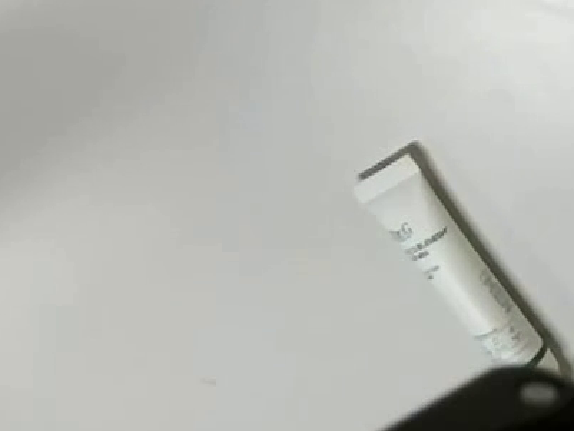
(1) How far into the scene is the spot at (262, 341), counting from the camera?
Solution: 533mm
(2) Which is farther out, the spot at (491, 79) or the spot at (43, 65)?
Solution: The spot at (43, 65)
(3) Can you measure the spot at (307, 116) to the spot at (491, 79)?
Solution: 85mm
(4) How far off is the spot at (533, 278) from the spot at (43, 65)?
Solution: 237mm
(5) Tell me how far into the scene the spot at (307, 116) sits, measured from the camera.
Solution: 450mm
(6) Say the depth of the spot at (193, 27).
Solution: 451mm
